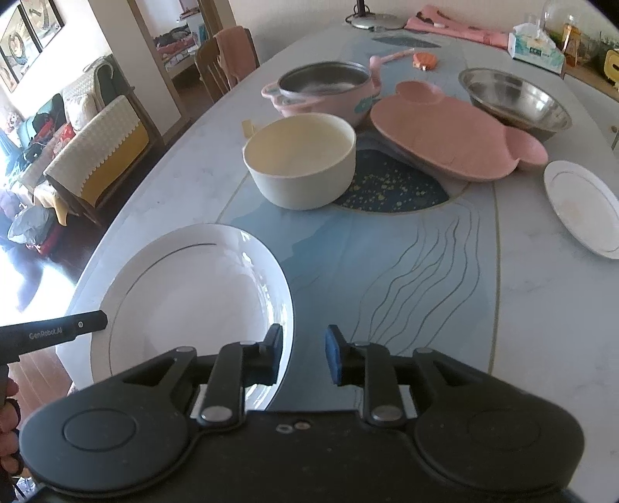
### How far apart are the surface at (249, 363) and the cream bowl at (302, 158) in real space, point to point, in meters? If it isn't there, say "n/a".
0.270m

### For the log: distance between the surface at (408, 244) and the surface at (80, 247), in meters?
2.070m

